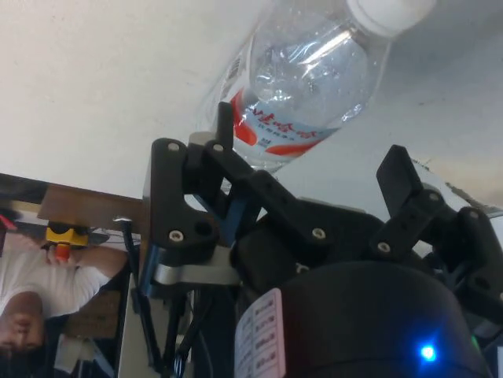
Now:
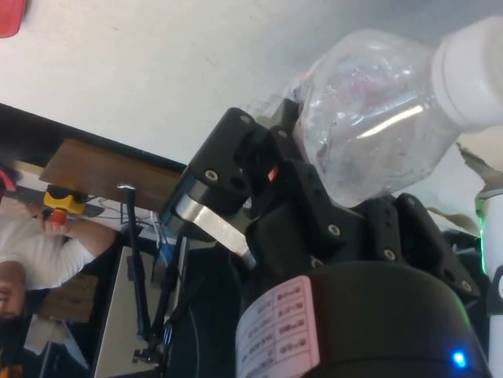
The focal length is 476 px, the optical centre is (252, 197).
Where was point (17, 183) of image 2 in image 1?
[18, 220]
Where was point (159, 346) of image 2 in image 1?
[172, 376]
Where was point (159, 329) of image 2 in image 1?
[169, 360]
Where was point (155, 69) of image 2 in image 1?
[106, 133]
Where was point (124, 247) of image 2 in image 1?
[131, 274]
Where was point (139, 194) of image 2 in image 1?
[135, 224]
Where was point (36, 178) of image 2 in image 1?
[35, 216]
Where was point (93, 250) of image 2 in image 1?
[106, 272]
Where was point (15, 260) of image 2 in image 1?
[30, 290]
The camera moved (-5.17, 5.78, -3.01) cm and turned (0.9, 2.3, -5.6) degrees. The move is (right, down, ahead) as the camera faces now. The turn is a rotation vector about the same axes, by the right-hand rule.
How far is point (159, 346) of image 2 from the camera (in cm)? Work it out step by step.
In image 1: (172, 376)
Lens distortion: small
Corrected for the turn = (172, 376) rotated by (-0.9, -2.3, 5.6) degrees = (134, 376)
Disparity in y = 376 - 346 = 30 px
Pixels from centre = 376 - 197 = 179 px
Depth = (focal length × move down - pixels from centre × move ahead) / disparity = (476 × 5.78 - 179 × (-3.01)) / 30 = (2751.28 - (-538.79)) / 30 = 3290.07 / 30 = 109.7 cm
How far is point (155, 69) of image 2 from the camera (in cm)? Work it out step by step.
In image 1: (106, 133)
Lens distortion: small
Corrected for the turn = (106, 133) rotated by (-0.9, -2.3, 5.6) degrees = (92, 125)
Disparity in x = 92 - 155 = -63 px
Pixels from centre = 92 - 252 = -160 px
Depth = (focal length × move right - pixels from centre × move ahead) / disparity = (476 × (-5.17) - (-160) × (-3.01)) / (-63) = (-2460.92 - 481.6) / (-63) = -2942.52 / (-63) = 46.7 cm
